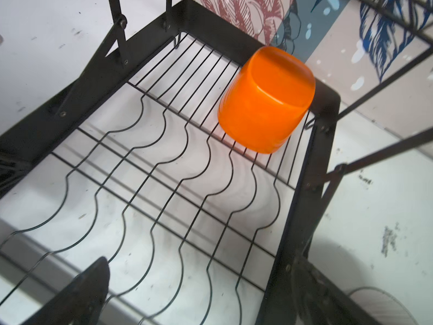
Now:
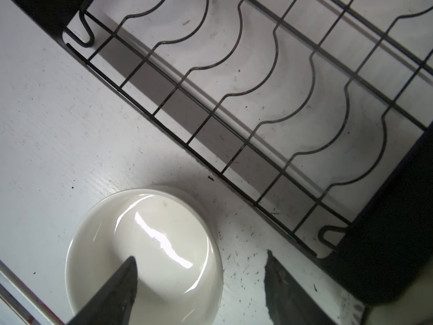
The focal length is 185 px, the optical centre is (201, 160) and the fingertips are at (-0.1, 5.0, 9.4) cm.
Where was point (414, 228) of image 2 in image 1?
out of view
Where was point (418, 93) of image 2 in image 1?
[254, 263]
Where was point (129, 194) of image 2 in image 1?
out of view
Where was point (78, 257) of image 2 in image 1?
out of view
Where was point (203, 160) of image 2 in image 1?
out of view
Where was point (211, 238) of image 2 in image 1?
out of view
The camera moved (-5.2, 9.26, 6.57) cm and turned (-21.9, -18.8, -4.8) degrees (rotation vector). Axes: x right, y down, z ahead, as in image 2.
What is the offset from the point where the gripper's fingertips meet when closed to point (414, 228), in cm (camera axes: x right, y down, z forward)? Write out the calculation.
Same point in image 1: out of view, so can't triangulate
Depth ≈ 11.2 cm
Right of the camera ≈ 13.0 cm
Down from the camera ≈ 3.9 cm
Offset = (right, down, depth) - fingertips = (13.0, 3.9, 11.2) - (-0.1, 5.0, 9.4) = (13.1, -1.1, 1.8) cm
If I closed now, would that point be between the fingertips? no
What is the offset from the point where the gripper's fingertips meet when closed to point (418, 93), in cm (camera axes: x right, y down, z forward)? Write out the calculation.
Same point in image 1: (254, 263)
Lens distortion: small
With the camera's turn undone = (254, 263) rotated by (21.9, 18.8, 4.8) degrees = (310, 198)
Disparity in x = 310 - 418 = -108 px
Pixels from centre = 310 - 201 = 109 px
Depth = (focal length · move right - pixels from centre · move ahead) / disparity = (185 · (-5.2) - 109 · 6.57) / (-108) = (-962 - 716.13) / (-108) = -1678.13 / (-108) = 15.5 cm
Right of the camera ≈ 18.3 cm
Down from the camera ≈ -5.3 cm
Offset = (right, down, depth) - fingertips = (18.3, -5.3, 15.5) - (-0.1, 5.0, 9.4) = (18.4, -10.3, 6.1) cm
If I closed now, would that point be between the fingertips? no
